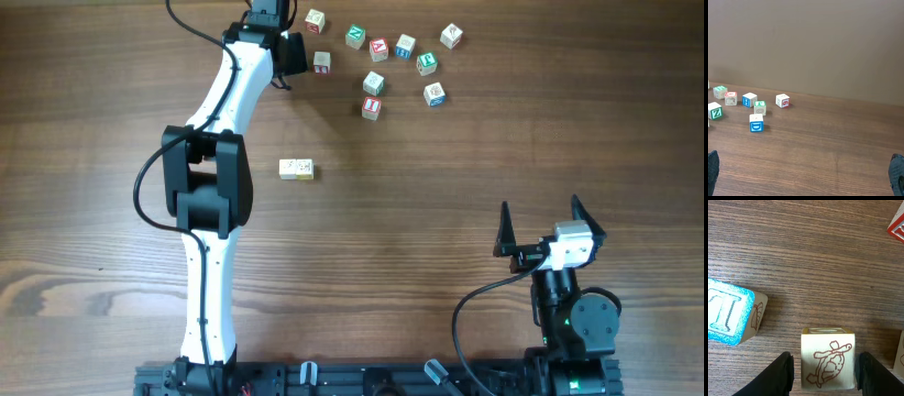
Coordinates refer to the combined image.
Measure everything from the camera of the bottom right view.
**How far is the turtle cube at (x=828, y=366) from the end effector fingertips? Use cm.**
0.4 centimetres away.

